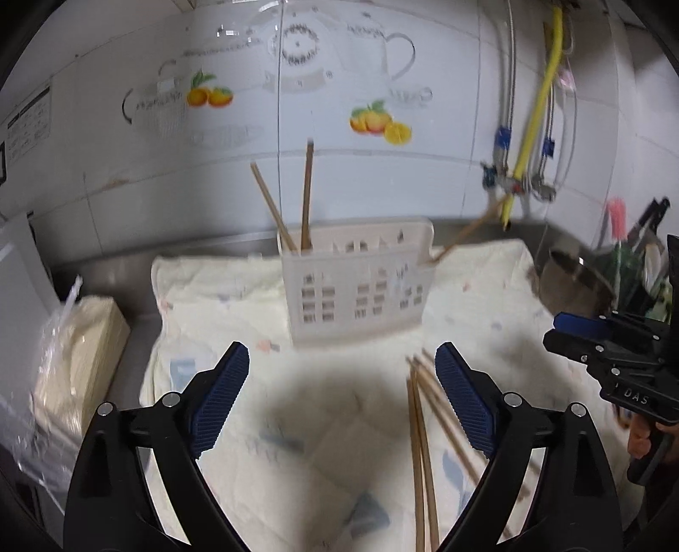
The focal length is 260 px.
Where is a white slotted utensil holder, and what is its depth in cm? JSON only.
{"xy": [356, 288], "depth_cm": 29.0}
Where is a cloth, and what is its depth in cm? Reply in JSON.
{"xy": [237, 305], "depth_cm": 36.5}
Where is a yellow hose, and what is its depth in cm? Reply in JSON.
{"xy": [537, 111], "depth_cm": 30.8}
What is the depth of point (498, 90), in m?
0.327
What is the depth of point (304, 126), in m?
0.311
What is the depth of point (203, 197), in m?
0.324
